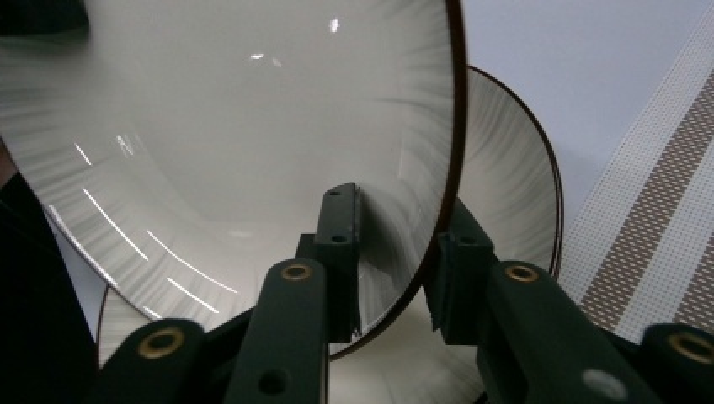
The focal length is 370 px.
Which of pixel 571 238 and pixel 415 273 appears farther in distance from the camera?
pixel 571 238

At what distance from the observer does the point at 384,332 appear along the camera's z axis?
132mm

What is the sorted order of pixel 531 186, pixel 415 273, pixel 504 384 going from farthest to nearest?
1. pixel 531 186
2. pixel 415 273
3. pixel 504 384

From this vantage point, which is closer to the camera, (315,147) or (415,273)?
(415,273)

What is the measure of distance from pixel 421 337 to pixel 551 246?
5.1cm

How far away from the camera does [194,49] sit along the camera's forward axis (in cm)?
14.1

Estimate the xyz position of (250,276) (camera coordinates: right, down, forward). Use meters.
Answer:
(-0.046, 0.033, 0.159)

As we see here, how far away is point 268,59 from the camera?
119 millimetres

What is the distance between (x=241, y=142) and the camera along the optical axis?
149 millimetres

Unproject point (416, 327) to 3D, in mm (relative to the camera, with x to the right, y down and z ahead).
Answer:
(21, 43, 126)

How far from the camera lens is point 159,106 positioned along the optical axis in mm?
154

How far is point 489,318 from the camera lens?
0.069 metres

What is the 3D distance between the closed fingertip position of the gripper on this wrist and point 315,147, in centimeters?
3.5

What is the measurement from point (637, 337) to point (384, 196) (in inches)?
3.51

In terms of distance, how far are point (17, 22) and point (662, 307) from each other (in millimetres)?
227

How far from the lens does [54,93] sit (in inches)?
5.77

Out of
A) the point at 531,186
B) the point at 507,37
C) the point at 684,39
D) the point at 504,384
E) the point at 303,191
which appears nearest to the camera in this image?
the point at 504,384

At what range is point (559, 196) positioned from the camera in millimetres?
102

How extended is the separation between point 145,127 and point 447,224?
14.3 centimetres

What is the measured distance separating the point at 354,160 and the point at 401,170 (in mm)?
21

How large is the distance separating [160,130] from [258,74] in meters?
0.062

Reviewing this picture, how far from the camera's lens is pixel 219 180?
0.162 m

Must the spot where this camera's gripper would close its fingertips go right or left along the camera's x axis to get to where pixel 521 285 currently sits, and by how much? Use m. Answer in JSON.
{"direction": "right", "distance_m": 0.021}

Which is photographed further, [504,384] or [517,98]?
[517,98]

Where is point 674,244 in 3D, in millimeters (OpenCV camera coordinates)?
(106, 14, 121)

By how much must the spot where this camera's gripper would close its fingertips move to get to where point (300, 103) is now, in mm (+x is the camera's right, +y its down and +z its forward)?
(-27, -39, 7)

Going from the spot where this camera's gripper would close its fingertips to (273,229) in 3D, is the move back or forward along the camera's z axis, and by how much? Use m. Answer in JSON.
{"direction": "forward", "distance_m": 0.039}
